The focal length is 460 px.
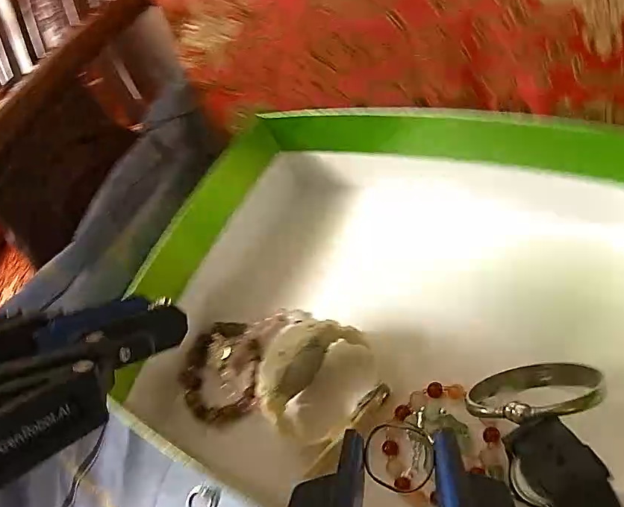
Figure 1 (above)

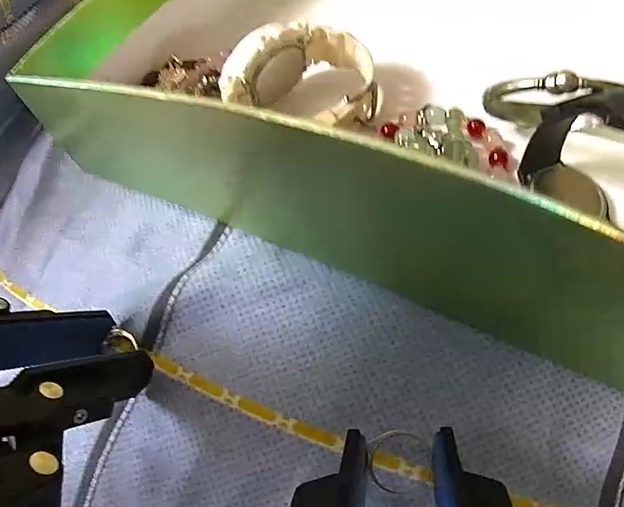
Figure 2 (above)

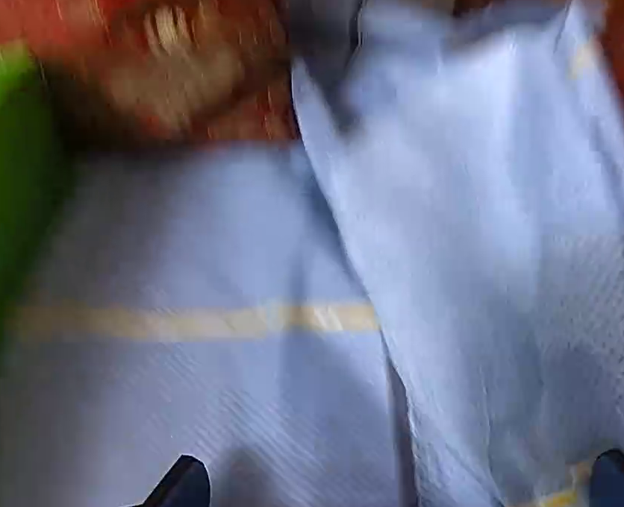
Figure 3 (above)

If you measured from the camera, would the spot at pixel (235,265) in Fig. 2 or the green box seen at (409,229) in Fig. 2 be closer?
the green box seen at (409,229) in Fig. 2
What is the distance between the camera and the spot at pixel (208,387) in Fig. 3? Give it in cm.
12.8 centimetres
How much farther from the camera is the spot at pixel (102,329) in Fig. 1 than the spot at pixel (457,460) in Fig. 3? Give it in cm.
5.4 centimetres
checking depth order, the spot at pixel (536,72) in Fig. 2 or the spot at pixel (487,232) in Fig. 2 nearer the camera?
the spot at pixel (487,232) in Fig. 2
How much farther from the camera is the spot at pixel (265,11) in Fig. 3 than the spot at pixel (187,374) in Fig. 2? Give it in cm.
3.6 centimetres
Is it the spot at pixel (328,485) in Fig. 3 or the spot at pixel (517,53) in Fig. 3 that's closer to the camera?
the spot at pixel (328,485) in Fig. 3
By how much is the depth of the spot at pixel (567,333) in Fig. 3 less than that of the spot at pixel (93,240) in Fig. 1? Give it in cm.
21.3 centimetres
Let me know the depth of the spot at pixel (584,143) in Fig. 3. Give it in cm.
9.7 centimetres
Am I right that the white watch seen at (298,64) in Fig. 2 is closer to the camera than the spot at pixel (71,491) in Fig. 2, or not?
no
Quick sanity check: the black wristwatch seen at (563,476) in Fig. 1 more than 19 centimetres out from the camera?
no
